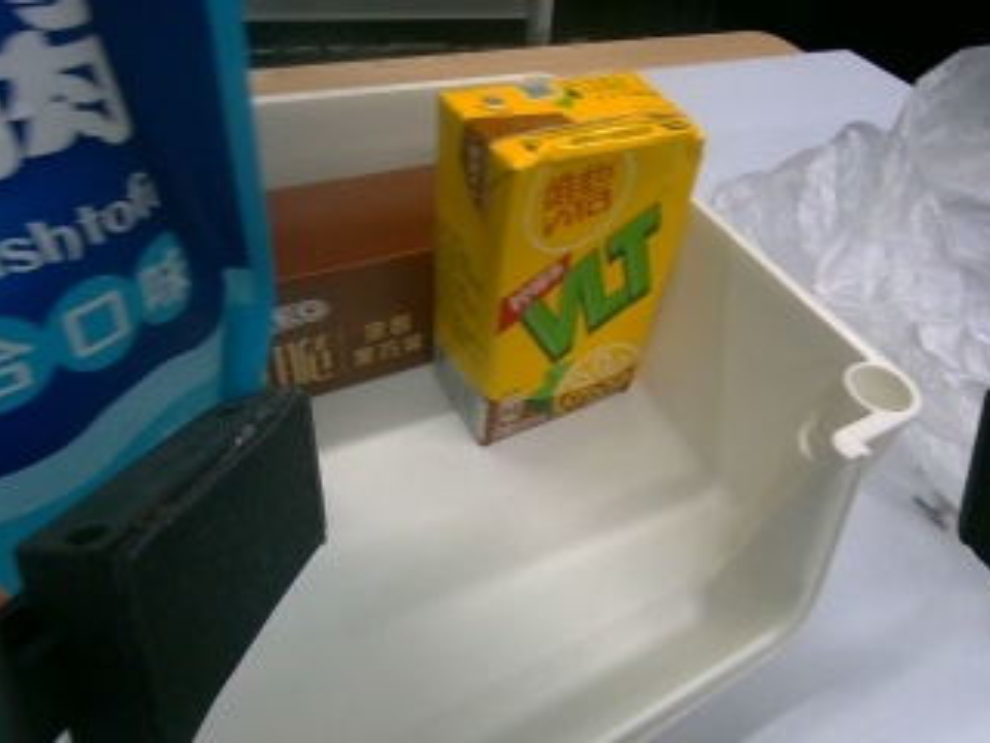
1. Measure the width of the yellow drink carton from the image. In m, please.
I'd say 0.075 metres.
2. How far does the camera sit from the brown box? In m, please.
It's roughly 0.208 metres from the lens.
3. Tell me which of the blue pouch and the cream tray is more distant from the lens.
My answer is the cream tray.
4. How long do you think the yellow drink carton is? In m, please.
Roughly 0.108 metres at its longest.
